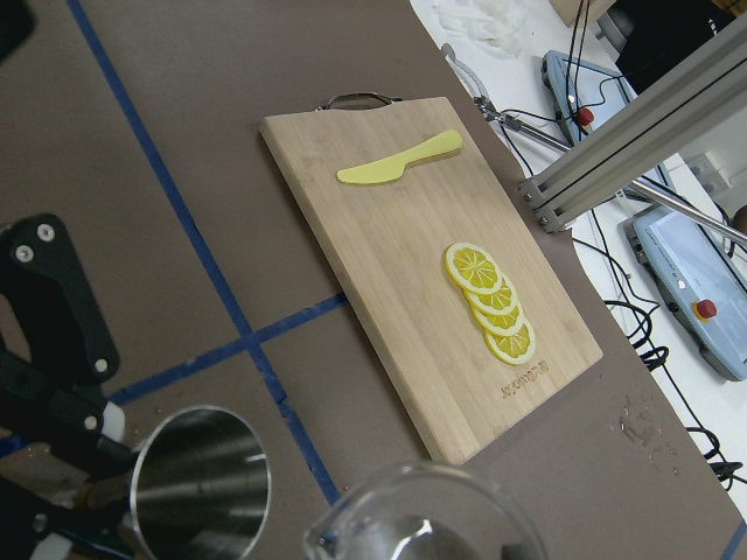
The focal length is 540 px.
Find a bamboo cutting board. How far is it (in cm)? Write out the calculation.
Pixel: (385, 236)
Opposite edges: (359, 111), (522, 415)
Apparent span = √((522 - 359)² + (415 - 111)²) = 345 px
True span ≈ 32.1 cm
Distance from the camera = focal length · true span / apparent span = 540 · 32.1 / 345 = 50.2 cm
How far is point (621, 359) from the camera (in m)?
0.588
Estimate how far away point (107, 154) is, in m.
0.398
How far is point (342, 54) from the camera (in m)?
0.579
